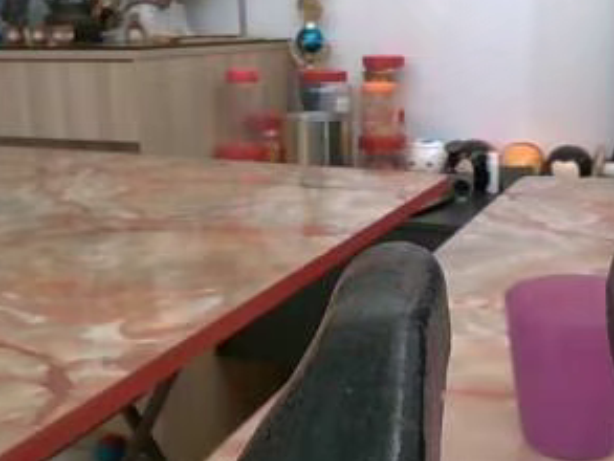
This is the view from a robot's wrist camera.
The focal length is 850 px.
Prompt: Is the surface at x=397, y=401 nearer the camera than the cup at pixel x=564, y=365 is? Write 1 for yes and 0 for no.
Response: 1

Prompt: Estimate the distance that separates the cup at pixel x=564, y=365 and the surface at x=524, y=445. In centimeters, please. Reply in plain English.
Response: Straight-line distance, the cup at pixel x=564, y=365 to the surface at x=524, y=445: 6.5 cm.

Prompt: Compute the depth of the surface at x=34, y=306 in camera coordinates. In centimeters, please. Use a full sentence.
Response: The surface at x=34, y=306 is at a depth of 71.2 cm.

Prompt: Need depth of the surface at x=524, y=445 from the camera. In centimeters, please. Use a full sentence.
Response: The distance between the lens and the surface at x=524, y=445 is 44.4 cm.

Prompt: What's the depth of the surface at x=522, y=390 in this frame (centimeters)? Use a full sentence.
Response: From the viewpoint of this photo, the surface at x=522, y=390 is 43.1 cm away.

